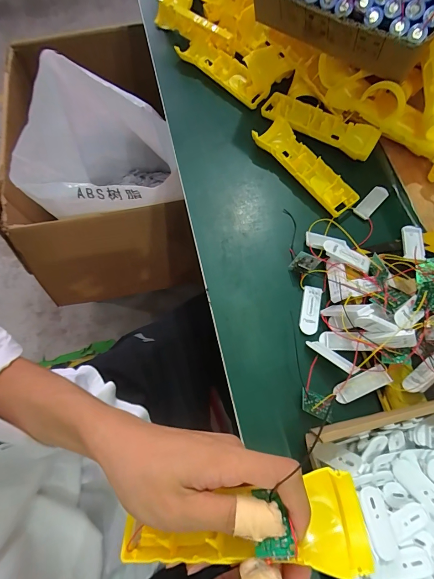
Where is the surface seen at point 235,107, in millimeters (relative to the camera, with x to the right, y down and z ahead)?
(28, -276, 476)

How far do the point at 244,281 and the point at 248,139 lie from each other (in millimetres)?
215

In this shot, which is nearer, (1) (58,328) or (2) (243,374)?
(2) (243,374)

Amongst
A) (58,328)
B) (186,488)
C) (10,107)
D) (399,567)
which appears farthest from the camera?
(58,328)

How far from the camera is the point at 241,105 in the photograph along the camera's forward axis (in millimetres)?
476

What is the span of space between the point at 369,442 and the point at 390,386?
79 millimetres

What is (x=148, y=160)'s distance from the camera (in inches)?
39.79

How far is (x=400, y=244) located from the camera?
1.258 feet

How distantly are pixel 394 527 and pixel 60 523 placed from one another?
32.2cm

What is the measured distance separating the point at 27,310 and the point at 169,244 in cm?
76.4

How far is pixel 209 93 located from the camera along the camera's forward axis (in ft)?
1.590

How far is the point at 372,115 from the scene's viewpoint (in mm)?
417

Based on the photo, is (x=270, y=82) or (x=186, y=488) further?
(x=270, y=82)

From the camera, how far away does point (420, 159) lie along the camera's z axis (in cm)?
43.3

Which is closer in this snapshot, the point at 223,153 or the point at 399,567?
the point at 399,567

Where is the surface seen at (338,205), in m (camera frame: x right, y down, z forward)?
(0.156, -0.108, 0.406)

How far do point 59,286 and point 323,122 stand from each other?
69.4 centimetres

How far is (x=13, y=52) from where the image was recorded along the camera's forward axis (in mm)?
887

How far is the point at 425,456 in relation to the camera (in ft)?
0.877

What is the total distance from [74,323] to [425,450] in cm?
112.9

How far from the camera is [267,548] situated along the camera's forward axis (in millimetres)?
185

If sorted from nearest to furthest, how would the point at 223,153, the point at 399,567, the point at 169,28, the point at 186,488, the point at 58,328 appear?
the point at 186,488
the point at 399,567
the point at 223,153
the point at 169,28
the point at 58,328

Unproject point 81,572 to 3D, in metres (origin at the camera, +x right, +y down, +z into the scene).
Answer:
(-0.135, 0.281, 0.308)
